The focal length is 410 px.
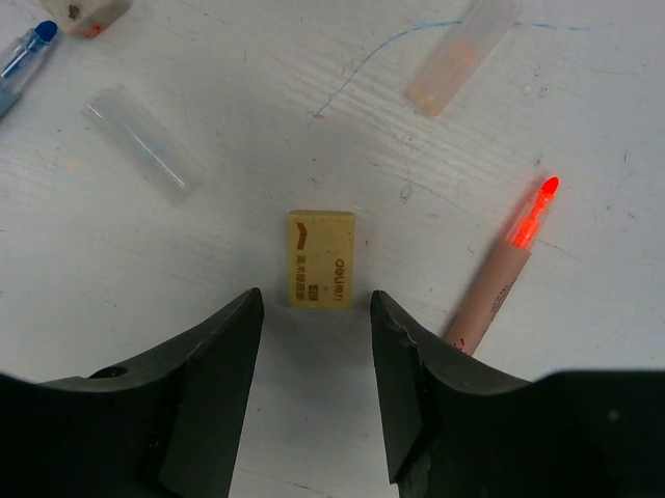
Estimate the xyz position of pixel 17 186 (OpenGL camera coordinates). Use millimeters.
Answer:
(-108, 24, -138)

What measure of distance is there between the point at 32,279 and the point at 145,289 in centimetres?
4.1

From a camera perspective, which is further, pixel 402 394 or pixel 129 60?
pixel 129 60

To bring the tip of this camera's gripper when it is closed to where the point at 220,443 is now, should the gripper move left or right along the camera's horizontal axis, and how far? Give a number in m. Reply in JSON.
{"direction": "left", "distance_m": 0.020}

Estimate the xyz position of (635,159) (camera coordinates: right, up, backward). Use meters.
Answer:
(0.105, 0.033, -0.139)

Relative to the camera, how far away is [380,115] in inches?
5.28

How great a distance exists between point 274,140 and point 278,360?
8.1cm

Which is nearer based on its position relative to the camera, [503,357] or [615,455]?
[615,455]

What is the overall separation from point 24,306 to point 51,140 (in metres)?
0.06

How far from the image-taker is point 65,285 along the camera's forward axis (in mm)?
147

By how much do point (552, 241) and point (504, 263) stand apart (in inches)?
0.85

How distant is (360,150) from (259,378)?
94 millimetres

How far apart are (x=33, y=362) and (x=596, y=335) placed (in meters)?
0.22

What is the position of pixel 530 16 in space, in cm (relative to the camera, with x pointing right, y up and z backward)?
(6.3, 7.6, -12.7)

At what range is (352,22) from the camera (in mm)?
127

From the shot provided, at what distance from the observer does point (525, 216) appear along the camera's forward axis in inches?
5.49

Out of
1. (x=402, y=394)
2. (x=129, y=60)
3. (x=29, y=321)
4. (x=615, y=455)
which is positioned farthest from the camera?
(x=29, y=321)

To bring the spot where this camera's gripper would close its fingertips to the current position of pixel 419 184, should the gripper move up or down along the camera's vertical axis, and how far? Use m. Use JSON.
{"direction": "up", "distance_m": 0.041}

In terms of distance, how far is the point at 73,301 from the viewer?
0.15 meters

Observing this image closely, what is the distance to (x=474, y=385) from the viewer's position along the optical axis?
68 mm

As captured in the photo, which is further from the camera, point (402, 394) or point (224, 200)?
point (224, 200)

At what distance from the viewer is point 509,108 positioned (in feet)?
0.44

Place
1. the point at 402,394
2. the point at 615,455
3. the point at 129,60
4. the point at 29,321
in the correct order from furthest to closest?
the point at 29,321, the point at 129,60, the point at 402,394, the point at 615,455

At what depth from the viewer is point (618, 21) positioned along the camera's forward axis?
12.8 centimetres

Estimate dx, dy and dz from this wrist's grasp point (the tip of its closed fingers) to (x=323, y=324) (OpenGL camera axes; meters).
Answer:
(0.003, -0.009, -0.003)

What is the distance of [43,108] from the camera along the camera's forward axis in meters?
0.13

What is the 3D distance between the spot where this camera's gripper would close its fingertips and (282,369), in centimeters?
3.2
